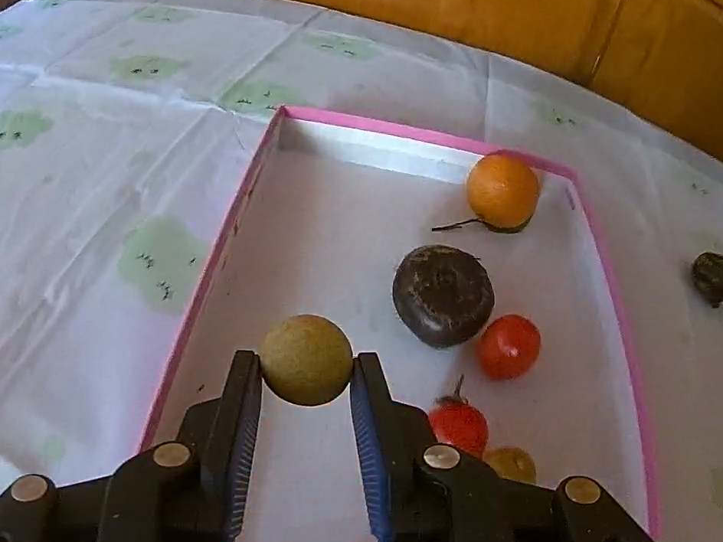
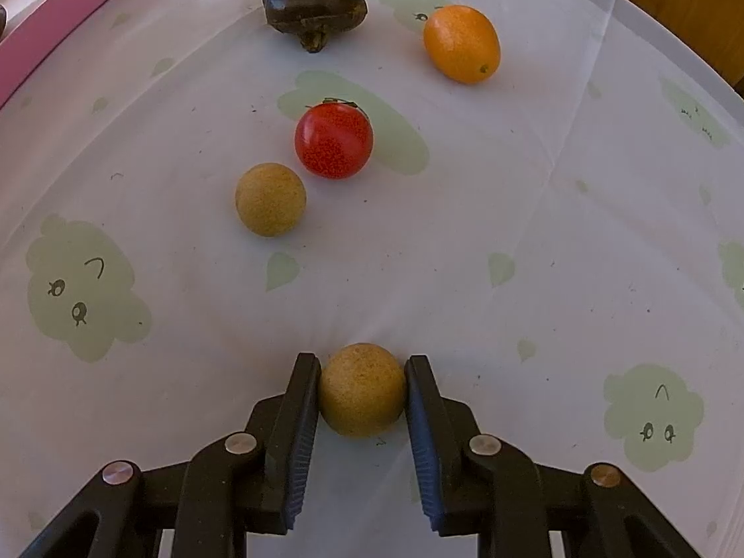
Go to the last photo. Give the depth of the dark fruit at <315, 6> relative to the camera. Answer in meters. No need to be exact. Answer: About 0.15 m
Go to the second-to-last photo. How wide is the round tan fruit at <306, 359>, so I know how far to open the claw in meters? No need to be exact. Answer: About 0.02 m
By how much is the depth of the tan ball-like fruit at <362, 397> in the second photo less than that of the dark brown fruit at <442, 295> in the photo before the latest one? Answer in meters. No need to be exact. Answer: 0.08 m
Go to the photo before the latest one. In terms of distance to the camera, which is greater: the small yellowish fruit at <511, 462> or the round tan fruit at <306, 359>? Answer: The small yellowish fruit
